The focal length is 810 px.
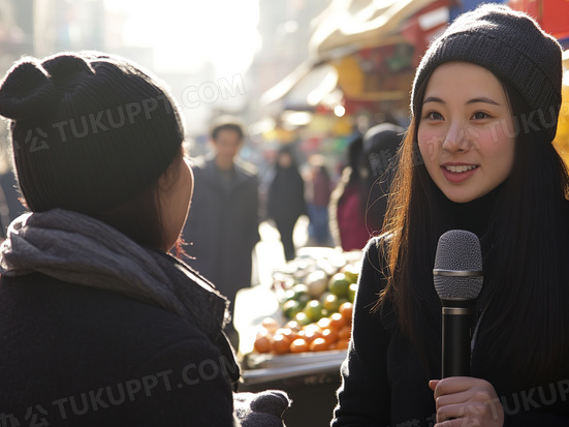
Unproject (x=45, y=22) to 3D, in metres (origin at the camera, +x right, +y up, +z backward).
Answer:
(-19.05, 15.26, -64.67)

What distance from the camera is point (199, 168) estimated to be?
685 cm

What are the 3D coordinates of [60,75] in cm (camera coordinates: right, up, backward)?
(-47, 29, -169)

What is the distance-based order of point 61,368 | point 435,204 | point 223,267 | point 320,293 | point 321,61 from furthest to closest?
1. point 321,61
2. point 223,267
3. point 320,293
4. point 435,204
5. point 61,368

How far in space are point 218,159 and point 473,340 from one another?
16.7ft

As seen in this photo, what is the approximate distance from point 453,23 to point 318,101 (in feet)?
33.5

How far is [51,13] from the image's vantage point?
72134 millimetres

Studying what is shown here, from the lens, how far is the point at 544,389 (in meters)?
1.99

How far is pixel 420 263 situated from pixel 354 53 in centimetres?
763

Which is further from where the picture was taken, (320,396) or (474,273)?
(320,396)

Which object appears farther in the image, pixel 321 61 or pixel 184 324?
pixel 321 61

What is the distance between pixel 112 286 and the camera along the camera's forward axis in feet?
5.17

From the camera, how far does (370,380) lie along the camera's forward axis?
2245 millimetres

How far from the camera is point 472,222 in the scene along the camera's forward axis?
2.21m

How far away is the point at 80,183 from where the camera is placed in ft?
5.47

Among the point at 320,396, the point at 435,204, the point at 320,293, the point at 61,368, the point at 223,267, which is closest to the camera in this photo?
the point at 61,368

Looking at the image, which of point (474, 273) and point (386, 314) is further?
point (386, 314)

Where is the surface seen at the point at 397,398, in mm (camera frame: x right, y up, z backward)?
(301, -495, -2155)

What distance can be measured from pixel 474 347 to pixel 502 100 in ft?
2.09

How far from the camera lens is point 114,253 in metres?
1.60

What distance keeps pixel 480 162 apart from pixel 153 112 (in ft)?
2.89

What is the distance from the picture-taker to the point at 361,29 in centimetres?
746

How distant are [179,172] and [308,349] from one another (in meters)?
3.03
